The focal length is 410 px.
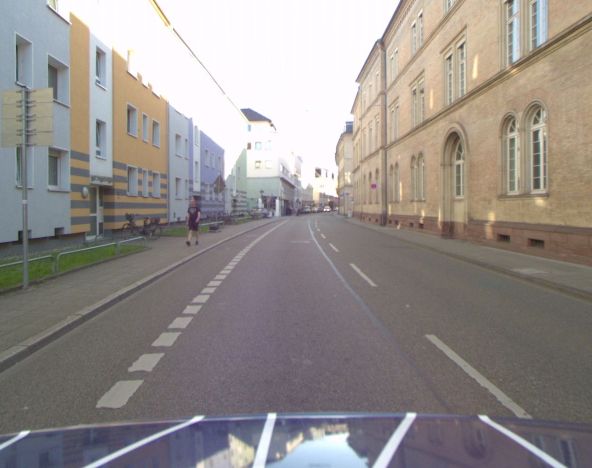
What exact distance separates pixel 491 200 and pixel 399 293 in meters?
8.89

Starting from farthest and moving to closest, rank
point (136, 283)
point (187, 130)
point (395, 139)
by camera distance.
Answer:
point (395, 139) → point (187, 130) → point (136, 283)

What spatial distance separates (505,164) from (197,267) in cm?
1072

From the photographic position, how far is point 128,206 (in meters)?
17.9

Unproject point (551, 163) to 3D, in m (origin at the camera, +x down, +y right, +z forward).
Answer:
(-1.97, 6.93, 11.58)

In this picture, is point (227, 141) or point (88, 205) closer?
point (88, 205)

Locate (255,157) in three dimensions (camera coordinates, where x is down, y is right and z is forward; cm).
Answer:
(-1257, -674, 6552)

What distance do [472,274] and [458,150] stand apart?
10.00 metres

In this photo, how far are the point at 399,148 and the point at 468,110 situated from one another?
1094 centimetres

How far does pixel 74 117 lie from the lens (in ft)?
43.0

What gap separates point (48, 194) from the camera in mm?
11802

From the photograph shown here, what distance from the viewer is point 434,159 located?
2096cm

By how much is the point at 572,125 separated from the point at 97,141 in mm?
15529

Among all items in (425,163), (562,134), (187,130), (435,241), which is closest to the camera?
(562,134)

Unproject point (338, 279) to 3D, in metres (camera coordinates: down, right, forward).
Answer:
(0.99, 0.92, 9.36)

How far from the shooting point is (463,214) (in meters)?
18.7

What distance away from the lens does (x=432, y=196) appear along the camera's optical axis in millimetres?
21299

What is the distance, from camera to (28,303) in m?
6.64

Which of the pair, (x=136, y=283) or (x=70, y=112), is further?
(x=70, y=112)

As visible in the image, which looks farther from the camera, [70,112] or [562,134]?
[70,112]

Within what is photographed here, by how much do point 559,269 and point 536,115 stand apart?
186 inches

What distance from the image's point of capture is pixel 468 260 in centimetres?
1287

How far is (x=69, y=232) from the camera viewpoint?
1309 cm
